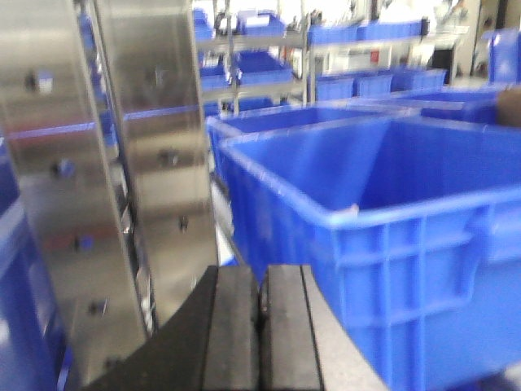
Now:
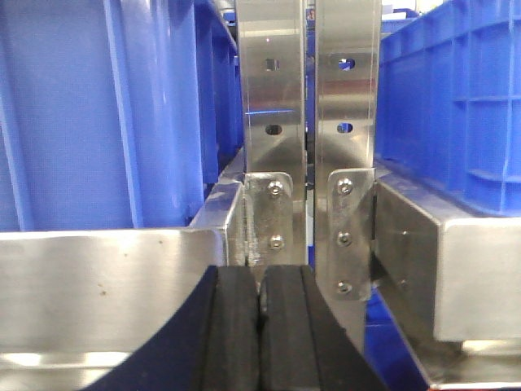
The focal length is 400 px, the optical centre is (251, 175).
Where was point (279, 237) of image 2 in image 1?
out of view
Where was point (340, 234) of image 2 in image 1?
out of view
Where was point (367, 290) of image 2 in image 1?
out of view
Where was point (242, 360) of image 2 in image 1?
on the gripper
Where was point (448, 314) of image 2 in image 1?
out of view
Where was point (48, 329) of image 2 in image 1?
out of view
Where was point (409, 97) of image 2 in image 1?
[269, 234]
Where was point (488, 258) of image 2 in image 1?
out of view
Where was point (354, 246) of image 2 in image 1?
out of view
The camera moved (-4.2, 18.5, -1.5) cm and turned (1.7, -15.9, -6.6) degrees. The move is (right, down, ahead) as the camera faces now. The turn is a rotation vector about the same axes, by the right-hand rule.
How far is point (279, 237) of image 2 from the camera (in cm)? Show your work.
Match in image 1: out of view, so can't triangulate
Estimated depth ≈ 35.2 cm
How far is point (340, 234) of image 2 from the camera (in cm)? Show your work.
Match in image 1: out of view, so can't triangulate
Estimated depth ≈ 36.4 cm
